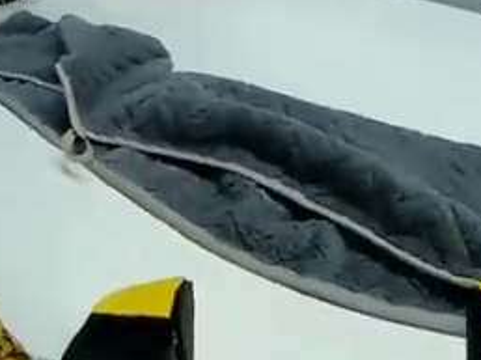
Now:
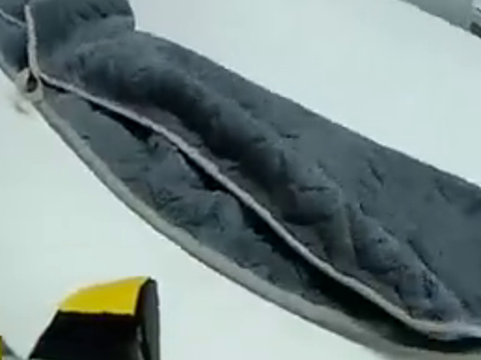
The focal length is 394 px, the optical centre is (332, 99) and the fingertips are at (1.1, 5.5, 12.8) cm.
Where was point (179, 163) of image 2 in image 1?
[263, 198]
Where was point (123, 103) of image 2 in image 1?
[185, 147]
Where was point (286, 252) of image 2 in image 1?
[396, 267]
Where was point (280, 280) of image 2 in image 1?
[398, 298]
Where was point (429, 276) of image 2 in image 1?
out of view
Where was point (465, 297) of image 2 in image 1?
out of view
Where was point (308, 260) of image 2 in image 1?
[423, 270]
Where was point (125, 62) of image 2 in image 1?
[180, 105]
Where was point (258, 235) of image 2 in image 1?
[363, 256]
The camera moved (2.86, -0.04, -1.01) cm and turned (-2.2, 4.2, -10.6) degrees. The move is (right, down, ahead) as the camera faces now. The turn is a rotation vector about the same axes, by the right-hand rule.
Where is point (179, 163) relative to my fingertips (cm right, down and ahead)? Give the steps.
Same point in image 1: (263, 198)
Lens distortion: too large to triangulate
Estimated depth ≈ 22.8 cm
Right of the camera ≈ -9.4 cm
Down from the camera ≈ 3.9 cm
From the fingertips = (right, down, depth) − fingertips = (-9.4, 3.9, 22.8) − (1.1, 5.5, 12.8) = (-10.5, -1.6, 10.0) cm
Is that point where the fingertips would close? no
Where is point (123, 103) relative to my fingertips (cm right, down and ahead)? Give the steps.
Same point in image 1: (185, 147)
Lens distortion: too large to triangulate
Estimated depth ≈ 24.9 cm
Right of the camera ≈ -14.6 cm
Down from the camera ≈ 0.3 cm
From the fingertips = (right, down, depth) − fingertips = (-14.6, 0.3, 24.9) − (1.1, 5.5, 12.8) = (-15.7, -5.2, 12.1) cm
Is that point where the fingertips would close? no
